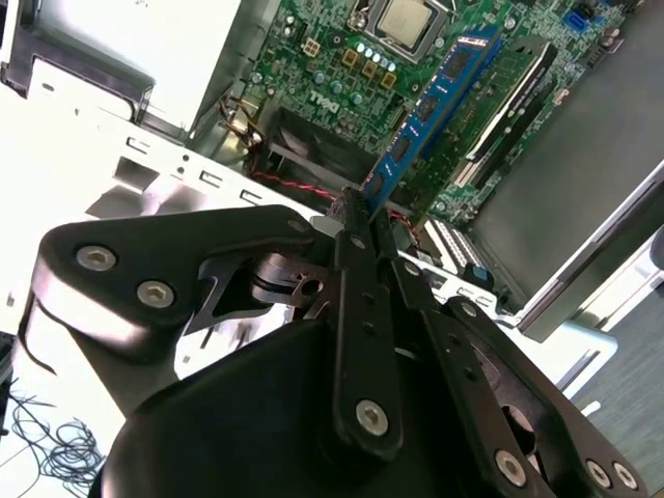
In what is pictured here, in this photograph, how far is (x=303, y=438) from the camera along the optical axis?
66mm

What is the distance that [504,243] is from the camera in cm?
35.3

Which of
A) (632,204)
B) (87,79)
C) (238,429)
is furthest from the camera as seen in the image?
(632,204)

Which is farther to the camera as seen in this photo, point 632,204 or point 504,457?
point 632,204

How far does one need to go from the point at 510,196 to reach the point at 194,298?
0.347m

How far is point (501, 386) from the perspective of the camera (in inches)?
4.08

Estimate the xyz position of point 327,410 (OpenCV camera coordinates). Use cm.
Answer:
(-0.1, 2.7, 6.6)

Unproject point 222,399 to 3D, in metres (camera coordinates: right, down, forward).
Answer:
(-0.017, 0.025, 0.065)

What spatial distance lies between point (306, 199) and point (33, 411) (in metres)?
1.828

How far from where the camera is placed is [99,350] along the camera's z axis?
0.234ft

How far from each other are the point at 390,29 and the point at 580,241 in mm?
207

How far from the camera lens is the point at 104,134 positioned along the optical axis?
196 mm

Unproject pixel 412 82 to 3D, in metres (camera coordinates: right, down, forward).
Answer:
(0.067, -0.135, 0.338)

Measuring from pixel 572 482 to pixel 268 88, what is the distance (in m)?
0.323

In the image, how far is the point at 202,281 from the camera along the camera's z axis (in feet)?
0.302

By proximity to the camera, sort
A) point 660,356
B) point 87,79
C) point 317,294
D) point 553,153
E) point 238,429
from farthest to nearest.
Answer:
point 660,356 > point 553,153 > point 87,79 > point 317,294 > point 238,429

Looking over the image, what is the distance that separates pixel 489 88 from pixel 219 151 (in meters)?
0.200

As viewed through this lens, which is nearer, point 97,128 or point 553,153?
point 97,128

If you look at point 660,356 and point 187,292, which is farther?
point 660,356

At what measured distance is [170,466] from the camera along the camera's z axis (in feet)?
0.175

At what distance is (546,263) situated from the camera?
29.7 centimetres

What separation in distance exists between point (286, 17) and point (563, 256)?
0.266 meters

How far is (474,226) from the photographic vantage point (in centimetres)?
39.9
